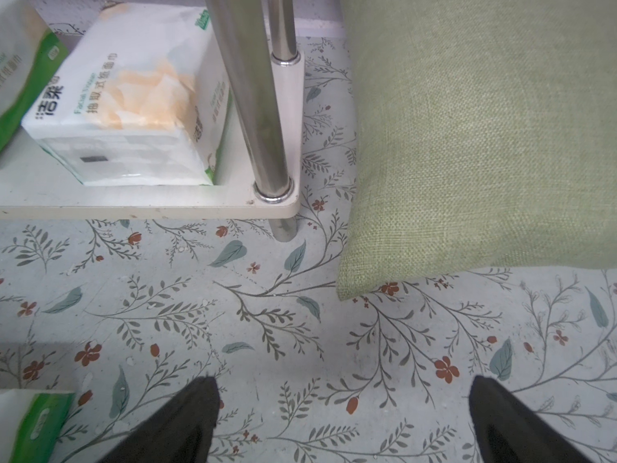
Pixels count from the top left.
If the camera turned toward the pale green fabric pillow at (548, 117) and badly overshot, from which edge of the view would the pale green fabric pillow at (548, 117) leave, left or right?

Left.

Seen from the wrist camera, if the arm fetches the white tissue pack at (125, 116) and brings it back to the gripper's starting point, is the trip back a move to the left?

No.

